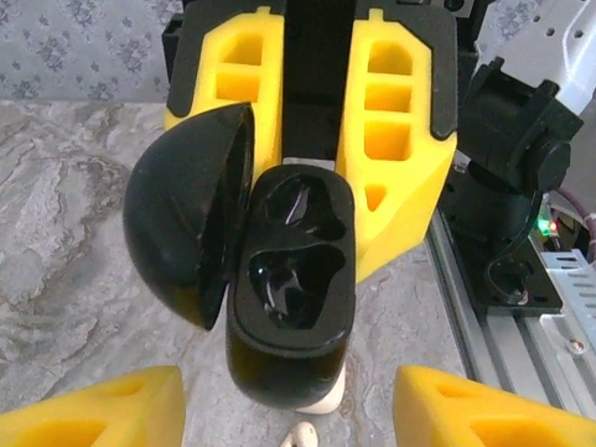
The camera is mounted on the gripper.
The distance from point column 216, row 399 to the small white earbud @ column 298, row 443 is 6.2 cm.
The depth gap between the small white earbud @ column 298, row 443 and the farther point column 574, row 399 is 4.6 cm.
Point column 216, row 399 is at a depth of 32.4 cm.
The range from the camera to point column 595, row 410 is 34.1 cm.
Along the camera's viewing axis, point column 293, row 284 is 8.0 cm out.
